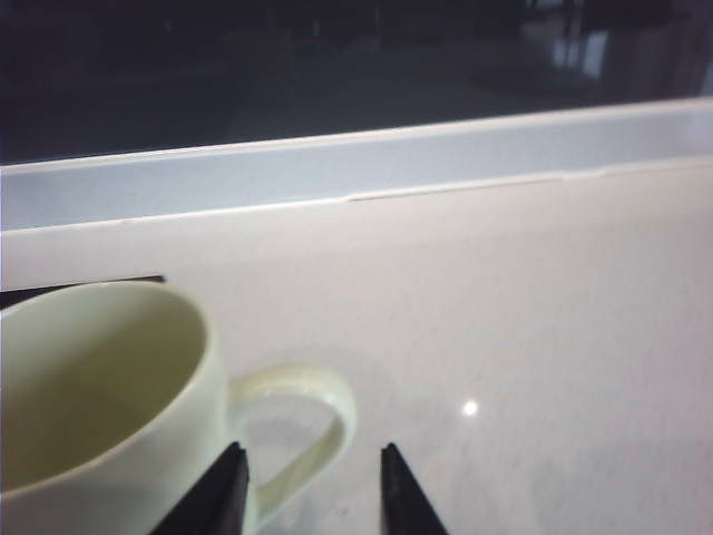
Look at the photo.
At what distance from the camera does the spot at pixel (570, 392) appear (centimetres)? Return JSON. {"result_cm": 24.0}
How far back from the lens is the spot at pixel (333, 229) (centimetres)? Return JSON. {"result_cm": 40.5}
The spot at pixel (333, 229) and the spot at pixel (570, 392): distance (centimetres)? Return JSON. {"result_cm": 22.4}
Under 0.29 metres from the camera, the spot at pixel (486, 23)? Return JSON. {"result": false}
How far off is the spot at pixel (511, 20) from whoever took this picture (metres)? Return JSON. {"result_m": 0.409}
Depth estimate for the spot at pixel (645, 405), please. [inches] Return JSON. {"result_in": 9.1}
